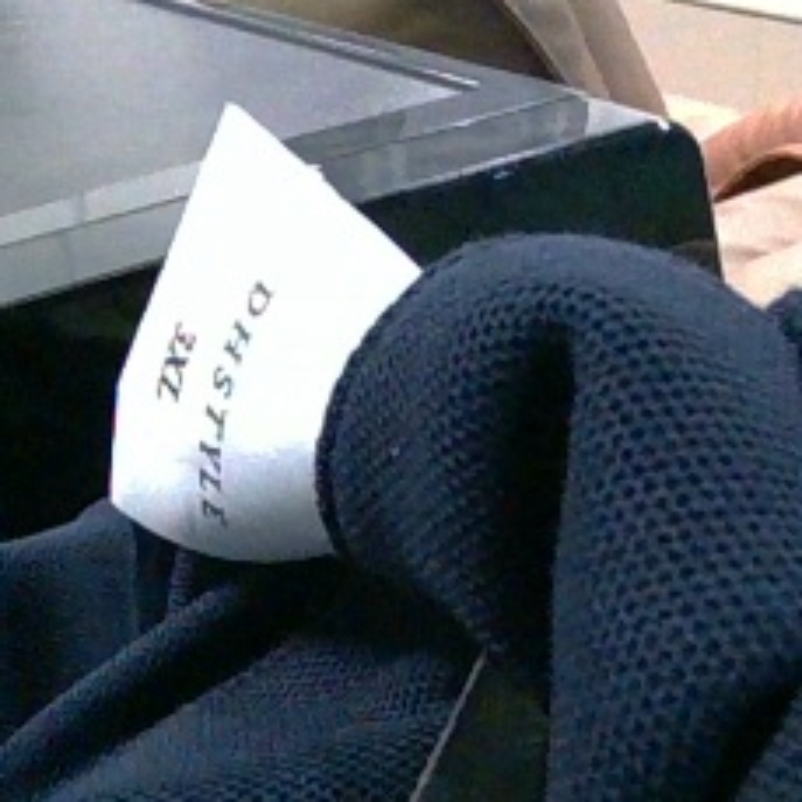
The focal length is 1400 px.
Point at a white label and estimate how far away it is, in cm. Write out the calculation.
Pixel: (274, 285)
Edge pixels: (197, 547), (316, 173)
Size in pixels = √((316 − 197)² + (547 − 173)²) = 392 px
Actual size ≈ 3.2 cm
Distance from the camera = focal length × actual size / size in pixels = 1400 × 3.2 / 392 = 11.4 cm
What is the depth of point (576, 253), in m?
0.08
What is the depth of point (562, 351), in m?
0.07
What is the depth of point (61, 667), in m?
0.12
